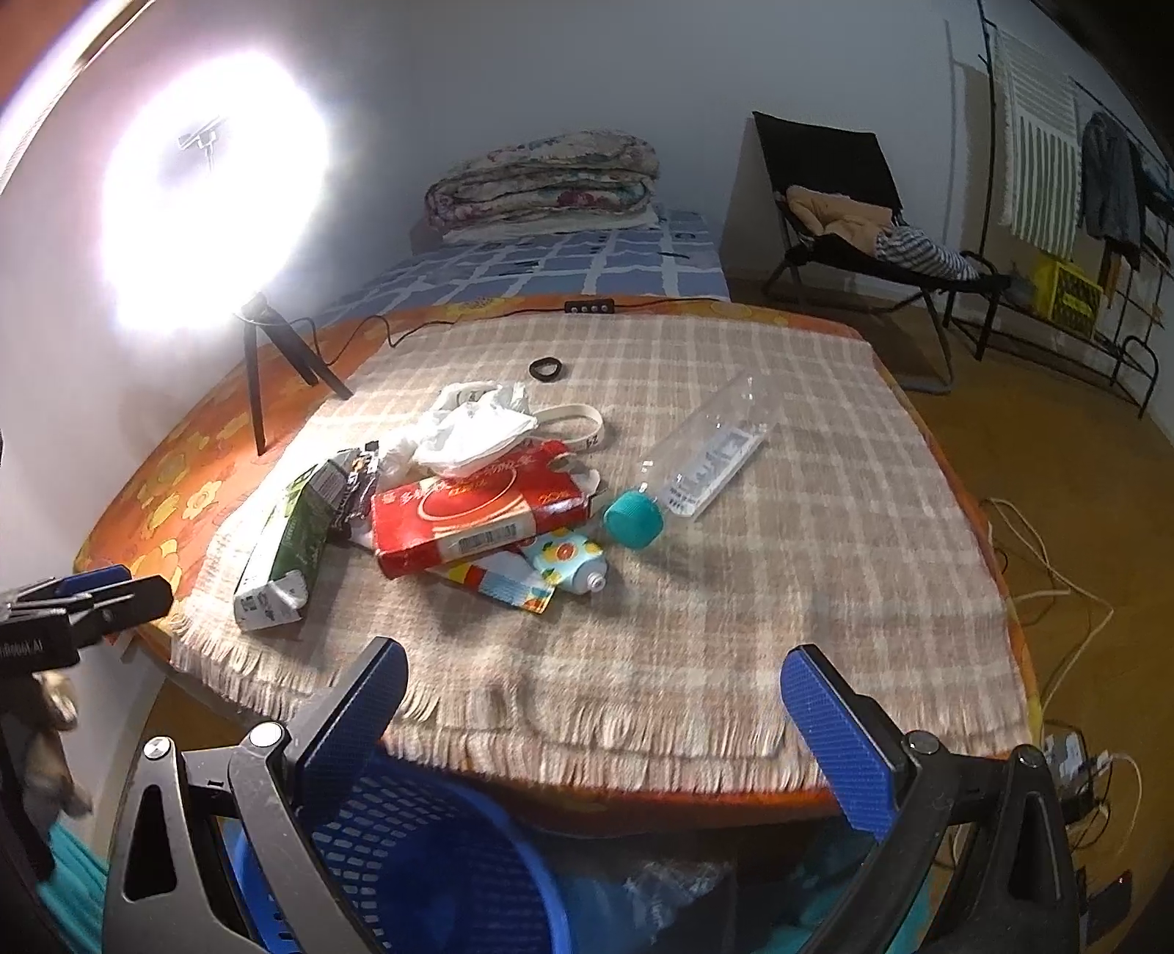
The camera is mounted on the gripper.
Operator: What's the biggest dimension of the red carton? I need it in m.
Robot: 0.14
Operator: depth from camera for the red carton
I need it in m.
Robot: 0.27
